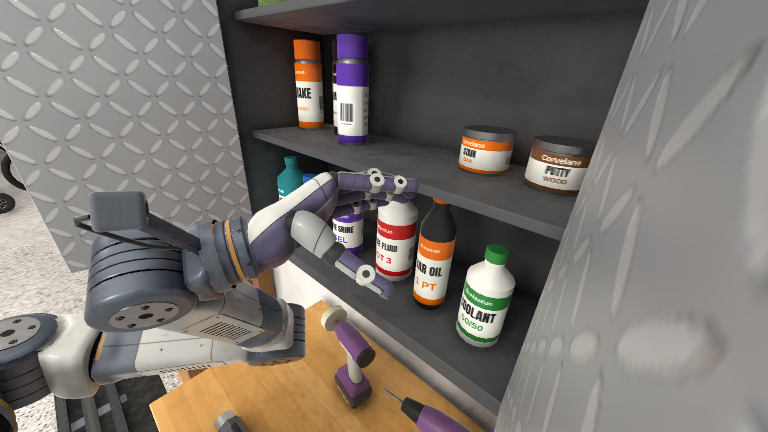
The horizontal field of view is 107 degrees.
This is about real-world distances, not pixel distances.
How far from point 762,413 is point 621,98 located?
204mm

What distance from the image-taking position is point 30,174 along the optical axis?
0.487m

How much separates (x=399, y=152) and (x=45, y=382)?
2.087 ft

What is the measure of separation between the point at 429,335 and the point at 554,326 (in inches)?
13.69

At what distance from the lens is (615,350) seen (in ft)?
0.222

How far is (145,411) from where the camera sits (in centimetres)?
167.0

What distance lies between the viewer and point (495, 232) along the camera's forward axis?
0.597m

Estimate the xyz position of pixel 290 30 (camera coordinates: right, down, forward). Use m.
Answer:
(-0.225, -0.446, 0.691)

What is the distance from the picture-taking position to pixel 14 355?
1.197 ft

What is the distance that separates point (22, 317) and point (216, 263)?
0.422m

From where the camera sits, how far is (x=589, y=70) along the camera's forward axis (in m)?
0.422

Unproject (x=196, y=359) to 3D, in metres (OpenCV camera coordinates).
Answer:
(-0.287, 0.220, 0.439)

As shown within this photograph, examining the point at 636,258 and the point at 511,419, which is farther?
the point at 511,419

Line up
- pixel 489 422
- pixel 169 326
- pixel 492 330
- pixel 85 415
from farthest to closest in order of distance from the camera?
pixel 85 415 > pixel 489 422 > pixel 492 330 > pixel 169 326

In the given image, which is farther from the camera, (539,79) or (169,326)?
(539,79)

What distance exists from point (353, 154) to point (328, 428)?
76.6 centimetres

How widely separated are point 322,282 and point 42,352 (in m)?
0.400

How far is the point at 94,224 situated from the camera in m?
0.152

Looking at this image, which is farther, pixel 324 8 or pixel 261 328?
pixel 324 8

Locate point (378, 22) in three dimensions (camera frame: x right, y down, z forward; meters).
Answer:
(-0.010, -0.363, 0.539)

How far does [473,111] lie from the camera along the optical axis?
21.76 inches

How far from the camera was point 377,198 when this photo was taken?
34.1 centimetres

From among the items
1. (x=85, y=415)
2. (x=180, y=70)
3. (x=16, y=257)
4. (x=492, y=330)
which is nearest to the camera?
(x=492, y=330)
